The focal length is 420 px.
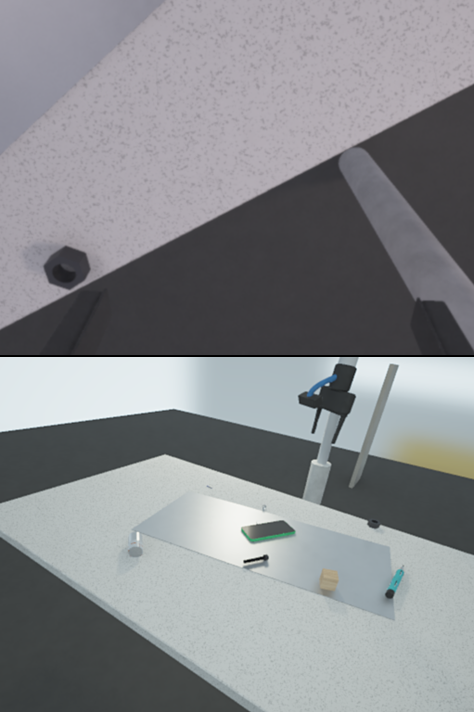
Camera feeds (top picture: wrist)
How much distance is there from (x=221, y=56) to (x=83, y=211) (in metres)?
0.177

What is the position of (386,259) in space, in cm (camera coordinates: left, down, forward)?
(-48.8, 26.9, 133.8)

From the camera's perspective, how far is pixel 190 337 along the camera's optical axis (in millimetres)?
1472

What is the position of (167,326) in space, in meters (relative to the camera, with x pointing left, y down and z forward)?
(0.241, 0.521, 1.452)

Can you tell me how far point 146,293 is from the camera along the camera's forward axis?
1.396 metres

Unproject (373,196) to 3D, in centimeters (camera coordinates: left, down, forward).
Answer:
(-30.5, 4.2, 92.6)

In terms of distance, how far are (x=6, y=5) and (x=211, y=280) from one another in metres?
1.170

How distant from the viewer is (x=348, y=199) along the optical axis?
49.26 inches

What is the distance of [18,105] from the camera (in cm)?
32.5

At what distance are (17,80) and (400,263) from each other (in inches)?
25.75

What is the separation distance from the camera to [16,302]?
40.3 cm

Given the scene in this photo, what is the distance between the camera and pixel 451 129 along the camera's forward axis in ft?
3.814

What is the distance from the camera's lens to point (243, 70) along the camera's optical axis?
0.316 metres

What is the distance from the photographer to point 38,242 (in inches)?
14.82

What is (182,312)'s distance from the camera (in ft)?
4.683

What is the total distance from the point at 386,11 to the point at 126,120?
0.209 metres
